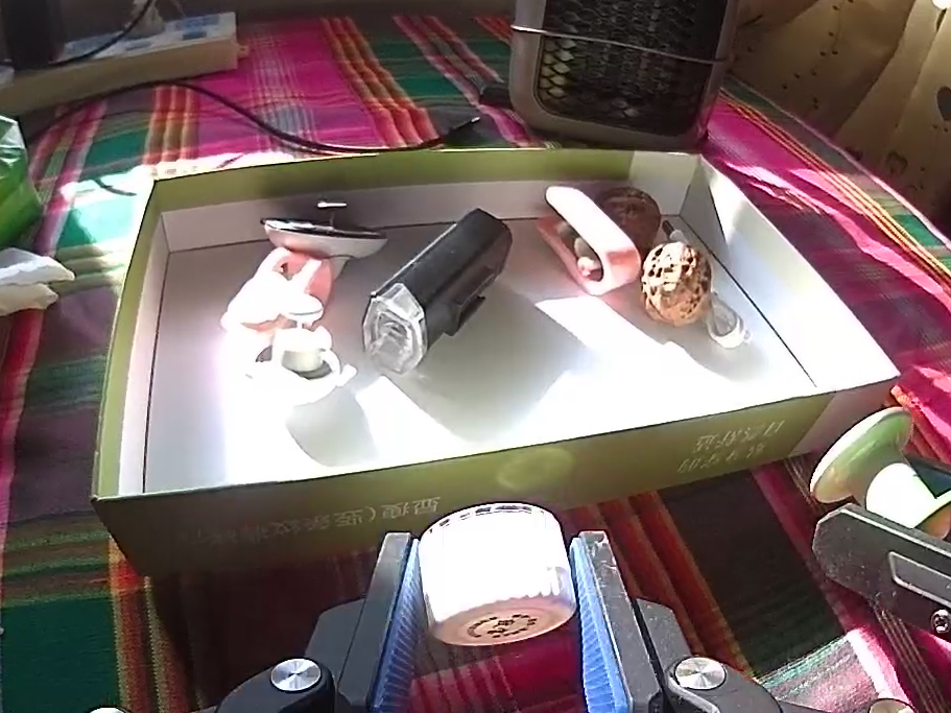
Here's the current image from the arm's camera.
In this picture, how far from the camera is the green cardboard box located at column 388, row 513?
Answer: 14.9 centimetres
How wide do my fingers need to spread to hold the black bike light located at column 436, row 294?
Answer: 2.7 centimetres
Identify the one closer to the camera: the walnut located at column 676, row 278 or the pink phone stand located at column 295, row 294.
Answer: the pink phone stand
Which is the closer of the two, the pink clip located at column 587, row 253 or the small white round jar located at column 491, row 572?
Answer: the small white round jar
Ranking the black bike light located at column 436, row 294 and the grey mini heater located at column 620, row 23 by distance from the camera, which comes out farther?
Answer: the grey mini heater
